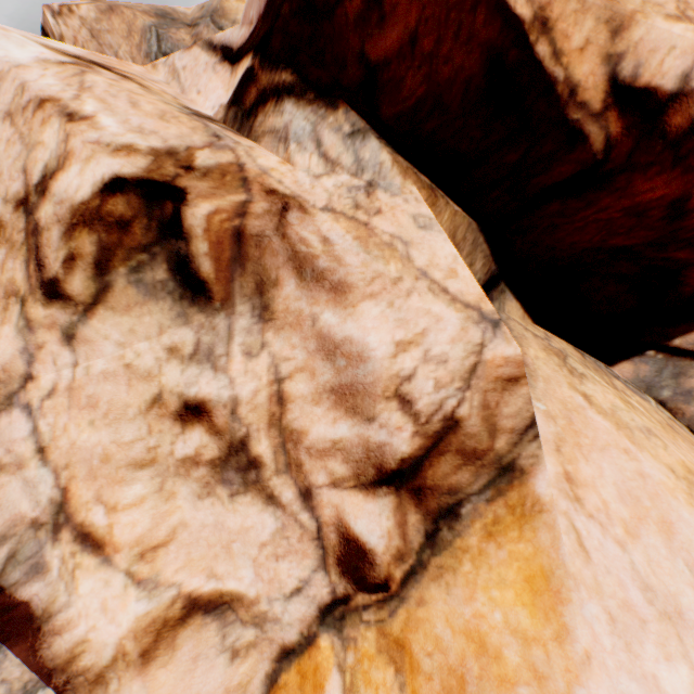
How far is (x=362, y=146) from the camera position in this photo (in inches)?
182

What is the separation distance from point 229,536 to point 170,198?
380 cm

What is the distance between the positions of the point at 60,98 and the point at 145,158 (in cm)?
132

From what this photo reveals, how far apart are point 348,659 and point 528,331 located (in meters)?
5.12

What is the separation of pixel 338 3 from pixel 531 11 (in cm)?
219

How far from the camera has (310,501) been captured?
4.01 m

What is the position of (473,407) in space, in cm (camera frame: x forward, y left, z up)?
(384, -140, -67)

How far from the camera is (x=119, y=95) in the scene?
4.12 meters

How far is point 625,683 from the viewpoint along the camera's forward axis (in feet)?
9.39

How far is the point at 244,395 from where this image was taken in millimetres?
3967

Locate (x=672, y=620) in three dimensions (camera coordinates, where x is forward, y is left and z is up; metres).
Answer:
(3.20, -3.00, -2.52)

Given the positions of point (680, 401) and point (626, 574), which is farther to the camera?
point (680, 401)

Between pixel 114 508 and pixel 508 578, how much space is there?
433 cm

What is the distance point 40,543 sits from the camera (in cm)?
389

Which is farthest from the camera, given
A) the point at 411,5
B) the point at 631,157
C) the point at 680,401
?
the point at 680,401

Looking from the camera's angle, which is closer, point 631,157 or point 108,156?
point 108,156

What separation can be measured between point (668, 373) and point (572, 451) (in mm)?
3320

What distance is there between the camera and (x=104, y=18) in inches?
472

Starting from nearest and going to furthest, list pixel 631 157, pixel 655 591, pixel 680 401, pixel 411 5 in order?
pixel 655 591
pixel 411 5
pixel 631 157
pixel 680 401

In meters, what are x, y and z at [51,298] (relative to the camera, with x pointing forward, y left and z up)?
(3.73, 3.18, 0.52)

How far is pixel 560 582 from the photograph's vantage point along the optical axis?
341 cm

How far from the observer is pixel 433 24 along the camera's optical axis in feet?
13.0
